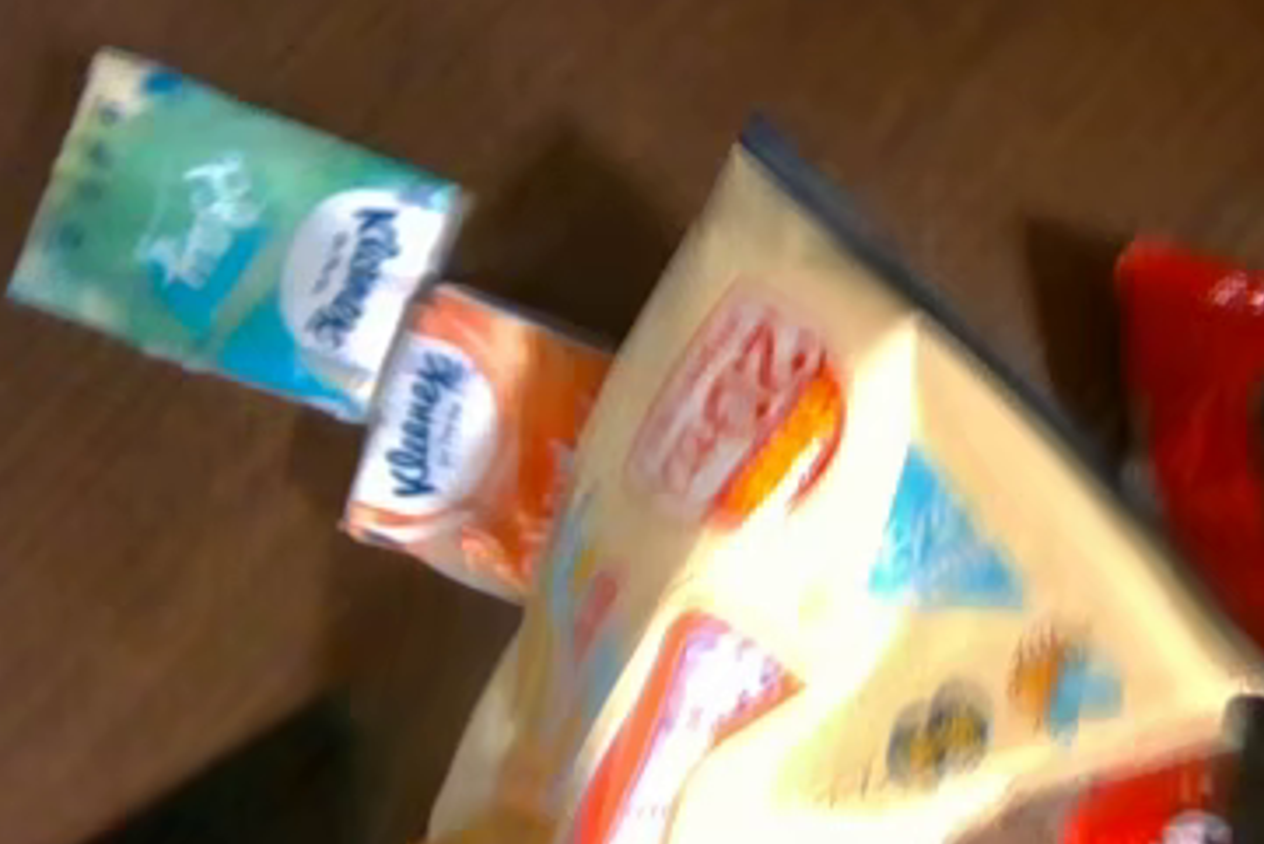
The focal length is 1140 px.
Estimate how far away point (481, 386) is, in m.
0.224
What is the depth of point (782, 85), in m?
0.263
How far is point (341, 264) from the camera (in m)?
0.223
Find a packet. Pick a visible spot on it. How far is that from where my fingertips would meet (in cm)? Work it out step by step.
Where the fingertips would meet: pixel (786, 753), depth: about 9.5 cm
Packet: pixel (232, 236), depth: about 22.2 cm
Ahead = object depth - fingertip depth = 22.2 - 9.5 = 12.7 cm
Right of the fingertips: about -10.9 cm
Down from the fingertips: about -5.4 cm
Distance = sqrt(ahead^2 + right^2 + down^2) = sqrt(12.7^2 + (-10.9)^2 + (-5.4)^2) = 17.6 cm
